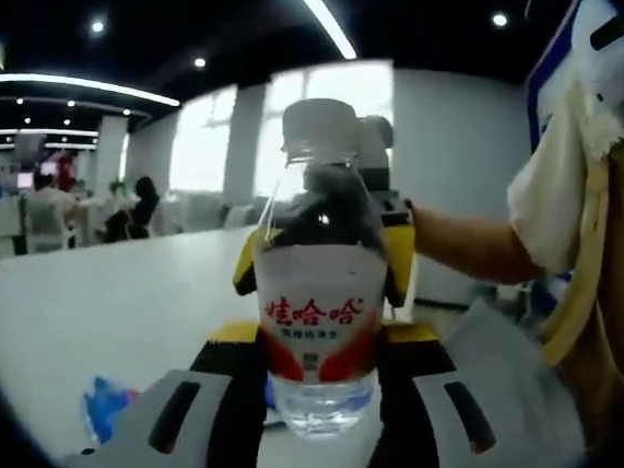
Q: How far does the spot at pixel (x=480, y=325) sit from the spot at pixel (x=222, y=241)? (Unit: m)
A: They're about 1.15 m apart.
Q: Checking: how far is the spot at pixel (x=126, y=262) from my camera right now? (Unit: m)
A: The camera is 0.62 m from the spot at pixel (x=126, y=262).
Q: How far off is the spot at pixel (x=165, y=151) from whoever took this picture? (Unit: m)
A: Around 3.85 m.
